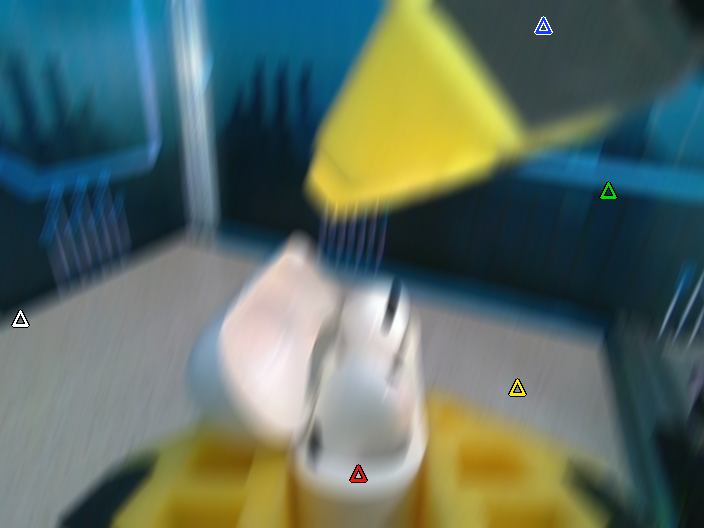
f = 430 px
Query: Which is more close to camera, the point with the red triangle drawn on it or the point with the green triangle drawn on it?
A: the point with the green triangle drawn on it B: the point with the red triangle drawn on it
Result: B
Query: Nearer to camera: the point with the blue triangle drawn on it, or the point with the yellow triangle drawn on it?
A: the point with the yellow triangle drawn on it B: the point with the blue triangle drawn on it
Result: B
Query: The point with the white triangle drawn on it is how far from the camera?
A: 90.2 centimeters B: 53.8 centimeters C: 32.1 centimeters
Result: B
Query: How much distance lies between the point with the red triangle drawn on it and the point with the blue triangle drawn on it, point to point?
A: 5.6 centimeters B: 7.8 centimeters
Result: B
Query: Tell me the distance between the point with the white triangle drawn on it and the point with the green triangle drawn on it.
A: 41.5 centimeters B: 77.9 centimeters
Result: B
